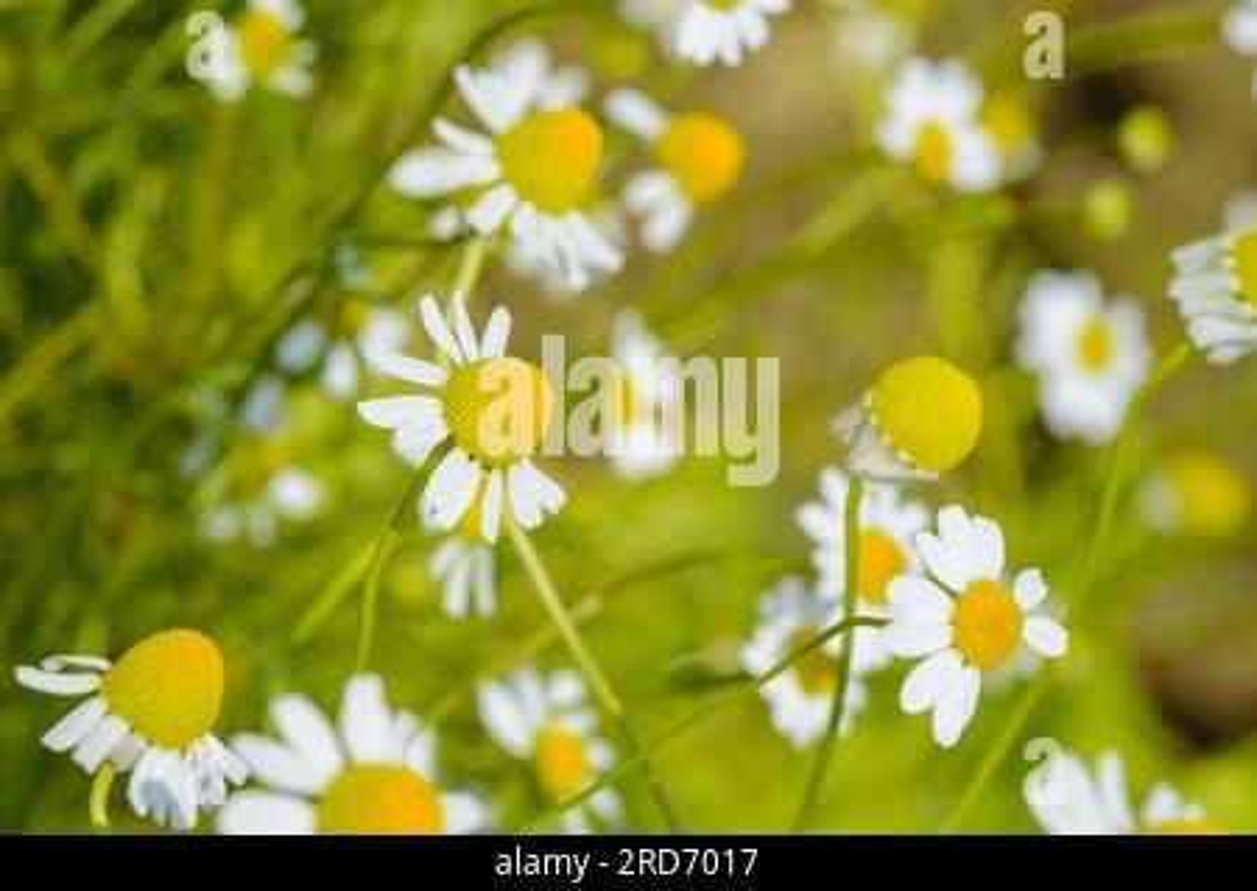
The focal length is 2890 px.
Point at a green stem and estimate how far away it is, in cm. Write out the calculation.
Pixel: (1085, 585)
Edges: (951, 830), (1180, 344)
Apparent size = sqrt((1180 - 951)^2 + (830 - 344)^2) = 537 px
Actual size: about 3.9 cm
Depth = focal length * actual size / apparent size = 2890 * 3.9 / 537 = 21.0 cm
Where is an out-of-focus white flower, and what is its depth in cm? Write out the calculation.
Pixel: (520, 163)
Edges: (465, 65), (587, 286)
Apparent size = sqrt((587 - 465)^2 + (286 - 65)^2) = 252 px
Actual size: about 2.0 cm
Depth = focal length * actual size / apparent size = 2890 * 2.0 / 252 = 22.9 cm
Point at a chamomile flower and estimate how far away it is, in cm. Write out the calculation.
Pixel: (347, 775)
Edges: (244, 758), (487, 805)
Apparent size = sqrt((487 - 244)^2 + (805 - 758)^2) = 248 px
Actual size: about 1.7 cm
Depth = focal length * actual size / apparent size = 2890 * 1.7 / 248 = 19.8 cm
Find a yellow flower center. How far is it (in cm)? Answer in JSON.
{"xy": [381, 803], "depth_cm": 20.4}
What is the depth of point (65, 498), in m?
0.265
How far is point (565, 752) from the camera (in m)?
0.259
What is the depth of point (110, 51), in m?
0.281
